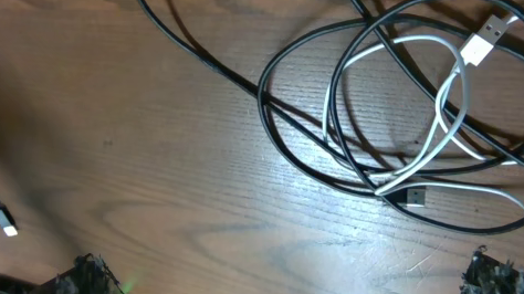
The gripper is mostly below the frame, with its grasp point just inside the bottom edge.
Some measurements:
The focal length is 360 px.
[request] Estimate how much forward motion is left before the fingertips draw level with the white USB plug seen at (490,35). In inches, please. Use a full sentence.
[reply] The remaining forward travel before the fingers are even with the white USB plug seen at (490,35) is 5.4 inches.
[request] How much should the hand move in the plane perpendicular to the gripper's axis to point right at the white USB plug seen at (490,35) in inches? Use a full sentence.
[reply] Pointing the fingers straight at the white USB plug seen at (490,35) calls for a shift of 4.6 inches to the right and 2.1 inches up.
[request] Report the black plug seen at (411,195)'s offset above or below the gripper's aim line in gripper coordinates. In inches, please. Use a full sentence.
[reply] The gripper's vertical error to the black plug seen at (411,195), expressed in its own frame, is 2.4 inches down.
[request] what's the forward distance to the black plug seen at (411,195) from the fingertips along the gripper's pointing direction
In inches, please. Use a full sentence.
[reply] The approach-axis offset between the TCP and the black plug seen at (411,195) is 6.2 inches.
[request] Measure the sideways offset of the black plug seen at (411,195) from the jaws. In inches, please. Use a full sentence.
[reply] The side-to-side move that centers the gripper on the black plug seen at (411,195) is 3.9 inches to the right.
